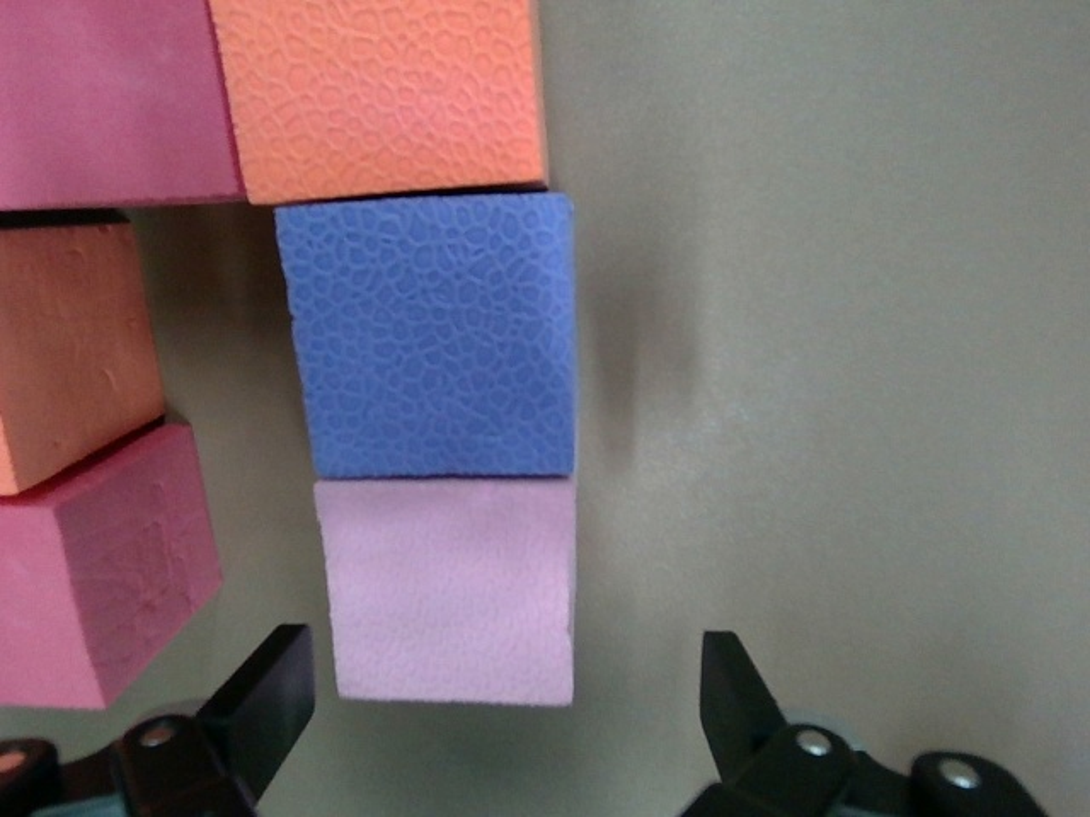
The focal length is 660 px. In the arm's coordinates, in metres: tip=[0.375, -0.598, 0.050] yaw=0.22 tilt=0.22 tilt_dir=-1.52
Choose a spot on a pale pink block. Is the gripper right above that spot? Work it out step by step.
Pale pink block: pixel (448, 589)
Spot straight below the gripper: (508, 665)
Offset right in the image ≈ -0.013 m
Offset up in the image ≈ 0.023 m
Image right, in the arm's axes = (cos(yaw), sin(yaw)) = (cos(0.22), sin(0.22)) = (0.976, 0.218)
Image up, in the arm's axes = (-sin(yaw), cos(yaw)) = (-0.218, 0.976)
Move = offset right × image right + offset up × image up = -0.013 × (0.976, 0.218) + 0.023 × (-0.218, 0.976) = (-0.018, 0.020) m
Target = tip + move = (0.375, -0.598) + (-0.018, 0.020) = (0.357, -0.578) m
Length of the move = √((-0.018)² + 0.020²) = 0.027 m
Lined up (within 0.02 m)? 0.027 ≥ 0.02, so no
